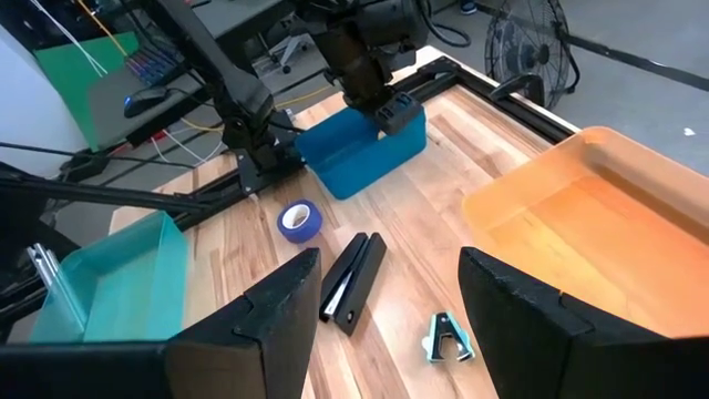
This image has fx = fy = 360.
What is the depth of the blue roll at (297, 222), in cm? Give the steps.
Physical span ≈ 6.1 cm
Opposite edges: (281, 231), (319, 211)
Apparent span = √((319 − 281)² + (231 − 211)²) = 43 px
Depth = focal length × physical span ÷ apparent span = 360 × 6.1 ÷ 43 = 51.1 cm
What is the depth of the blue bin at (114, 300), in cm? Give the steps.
Physical span ≈ 20.7 cm
Opposite edges: (56, 278), (186, 275)
Apparent span = √((186 − 56)² + (278 − 275)²) = 130 px
Depth = focal length × physical span ÷ apparent span = 360 × 20.7 ÷ 130 = 57.3 cm
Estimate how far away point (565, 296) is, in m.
0.074
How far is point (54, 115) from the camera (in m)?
2.825
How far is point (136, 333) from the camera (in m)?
0.503
